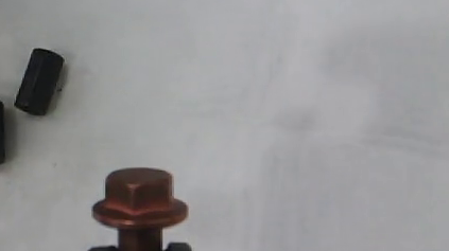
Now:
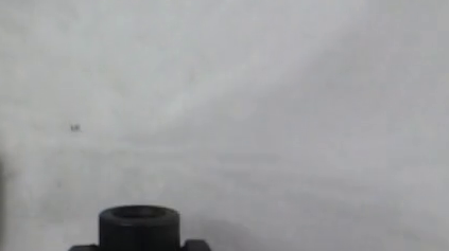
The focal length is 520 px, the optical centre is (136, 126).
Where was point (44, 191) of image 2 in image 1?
[38, 161]
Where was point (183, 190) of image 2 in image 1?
[128, 150]
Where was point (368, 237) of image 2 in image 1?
[247, 168]
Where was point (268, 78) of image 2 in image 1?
[174, 78]
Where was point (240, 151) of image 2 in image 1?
[162, 123]
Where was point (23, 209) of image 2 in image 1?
[25, 174]
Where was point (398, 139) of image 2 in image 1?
[255, 105]
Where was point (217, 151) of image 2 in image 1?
[147, 124]
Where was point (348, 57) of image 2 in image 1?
[219, 61]
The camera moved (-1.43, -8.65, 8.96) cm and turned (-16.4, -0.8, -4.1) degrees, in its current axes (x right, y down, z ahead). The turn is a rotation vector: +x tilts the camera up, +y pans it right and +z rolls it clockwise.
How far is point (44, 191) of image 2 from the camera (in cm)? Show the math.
In image 1: (38, 161)
Lens distortion: small
Corrected for the turn = (38, 161) rotated by (16.4, 0.8, 4.1) degrees = (46, 3)
Disparity in y = 3 - 191 = -188 px
Pixels from centre = 3 - 126 = -123 px
Depth = (focal length * move down - pixels from centre * move ahead) / disparity = (520 * (-8.65) - (-123) * 8.96) / (-188) = (-4498 - (-1102.08)) / (-188) = -3395.92 / (-188) = 18.1 cm
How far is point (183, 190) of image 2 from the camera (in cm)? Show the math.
In image 1: (128, 150)
Lens distortion: small
Corrected for the turn = (128, 150) rotated by (16.4, 0.8, 4.1) degrees = (139, -2)
Disparity in y = -2 - 190 = -192 px
Pixels from centre = -2 - 126 = -128 px
Depth = (focal length * move down - pixels from centre * move ahead) / disparity = (520 * (-8.65) - (-128) * 8.96) / (-192) = (-4498 - (-1146.88)) / (-192) = -3351.12 / (-192) = 17.5 cm
